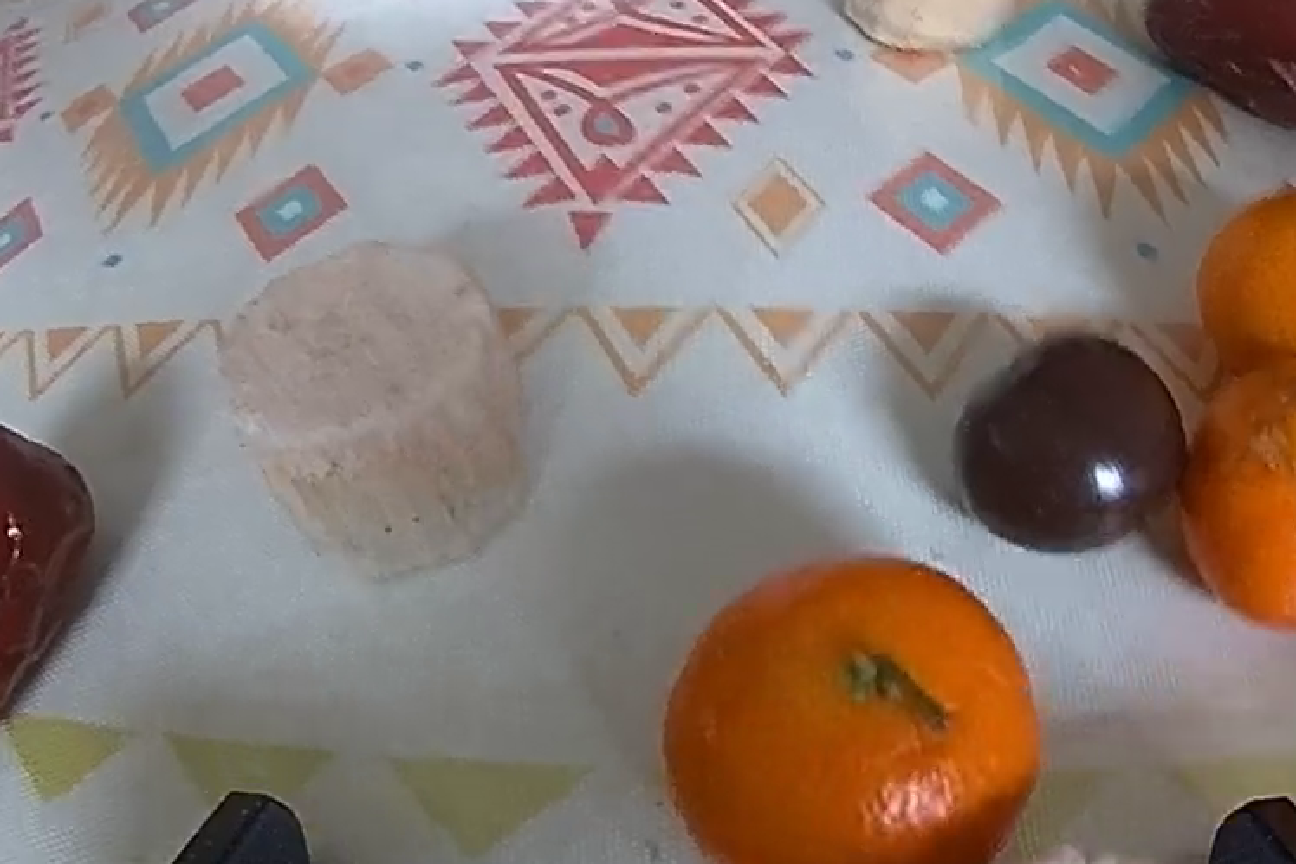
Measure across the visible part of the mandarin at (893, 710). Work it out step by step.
True size ≈ 3.5 cm
Edges: (702, 847), (1005, 631)
Apparent size = sqrt((1005 - 702)^2 + (847 - 631)^2) = 372 px
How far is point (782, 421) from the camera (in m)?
0.147
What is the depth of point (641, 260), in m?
0.164
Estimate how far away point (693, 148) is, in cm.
18.0
